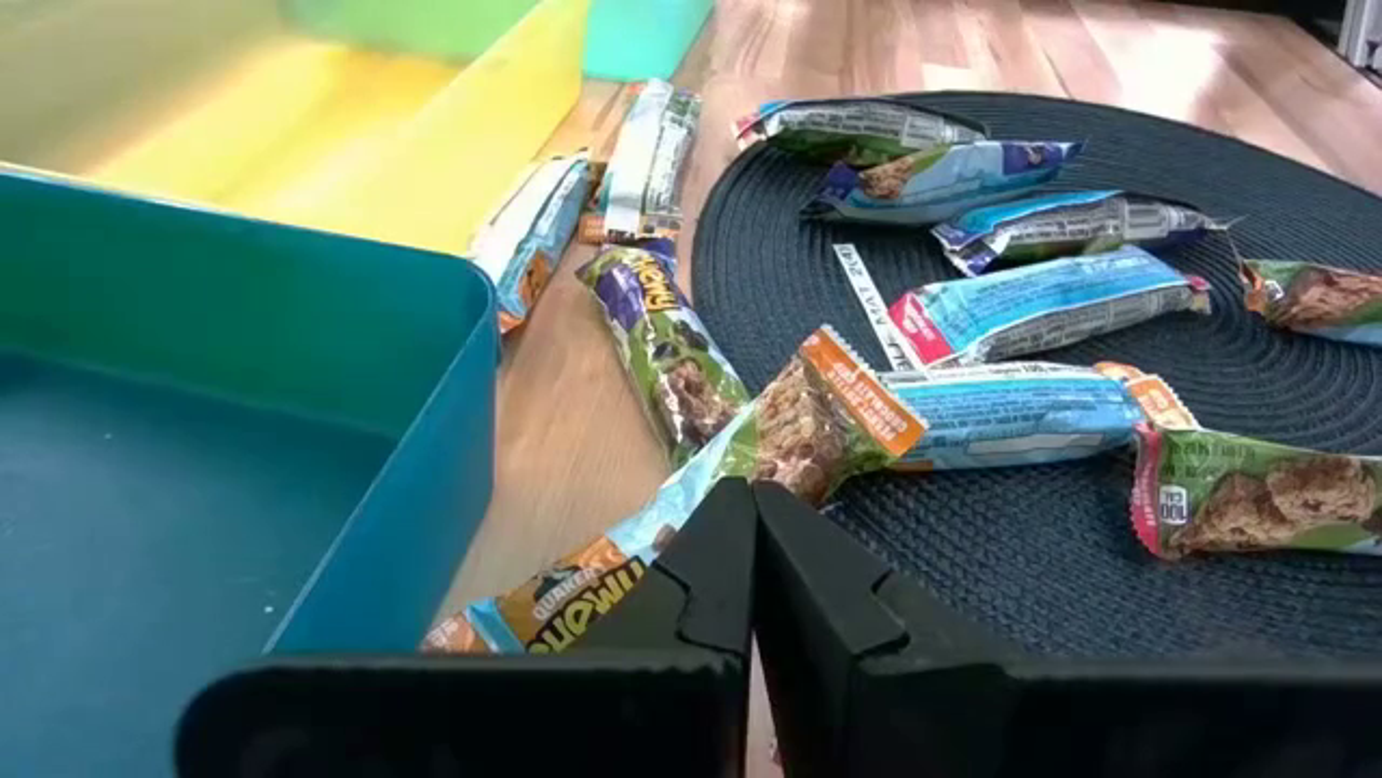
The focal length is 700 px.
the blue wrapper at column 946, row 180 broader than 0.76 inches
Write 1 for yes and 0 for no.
1

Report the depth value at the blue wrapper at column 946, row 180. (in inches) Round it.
12 inches from the camera.

